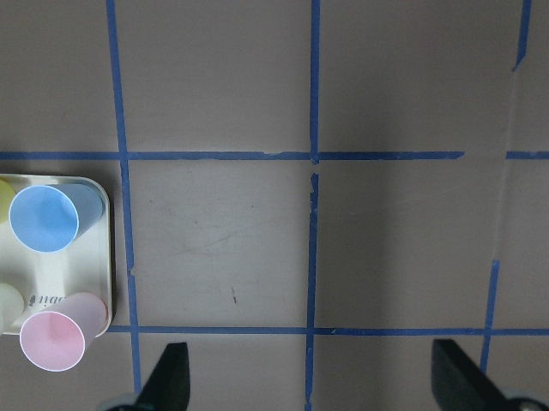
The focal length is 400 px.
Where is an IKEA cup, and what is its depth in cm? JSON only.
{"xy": [50, 216], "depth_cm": 48.4}
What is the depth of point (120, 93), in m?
0.486
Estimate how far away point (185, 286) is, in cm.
53.4
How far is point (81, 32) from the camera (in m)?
0.472
